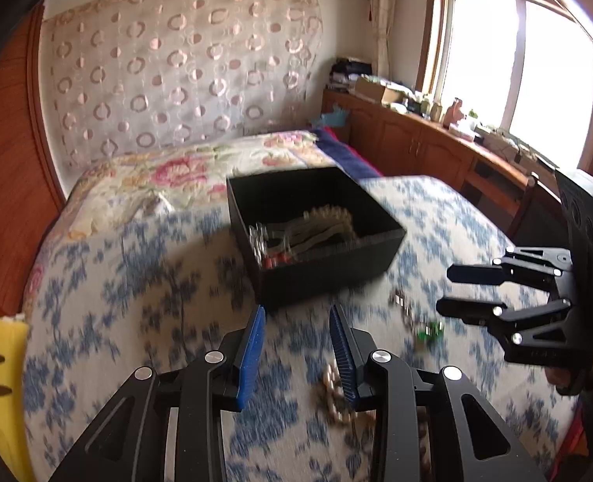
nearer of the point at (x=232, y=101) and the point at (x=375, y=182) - the point at (x=375, y=182)
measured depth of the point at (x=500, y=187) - 889 millimetres
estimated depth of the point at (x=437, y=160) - 1188 millimetres
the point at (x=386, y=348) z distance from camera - 165 millimetres
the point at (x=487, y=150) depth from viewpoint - 1043 millimetres
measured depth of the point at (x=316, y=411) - 129 millimetres
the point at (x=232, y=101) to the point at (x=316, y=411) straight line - 2077 millimetres
